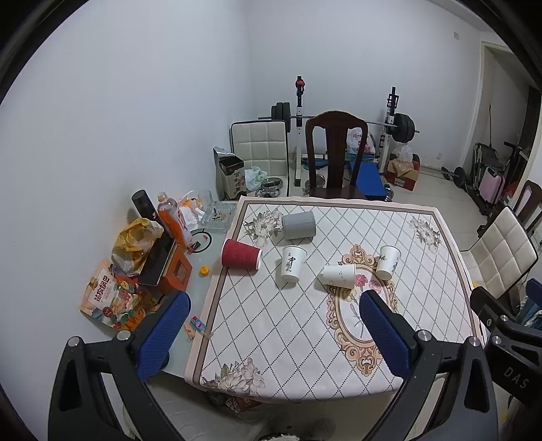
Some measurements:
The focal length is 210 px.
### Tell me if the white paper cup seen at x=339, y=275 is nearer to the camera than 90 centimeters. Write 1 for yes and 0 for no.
1

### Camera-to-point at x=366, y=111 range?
191.1 centimeters

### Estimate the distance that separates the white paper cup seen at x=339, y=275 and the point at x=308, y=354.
22.2 centimeters

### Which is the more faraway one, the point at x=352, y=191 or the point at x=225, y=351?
the point at x=352, y=191

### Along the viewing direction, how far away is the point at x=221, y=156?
120.6 centimeters

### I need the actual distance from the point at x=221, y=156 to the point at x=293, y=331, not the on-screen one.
107.4 centimeters

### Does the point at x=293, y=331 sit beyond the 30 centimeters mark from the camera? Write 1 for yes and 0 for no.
1

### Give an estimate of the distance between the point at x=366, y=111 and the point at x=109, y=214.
247.6 centimeters

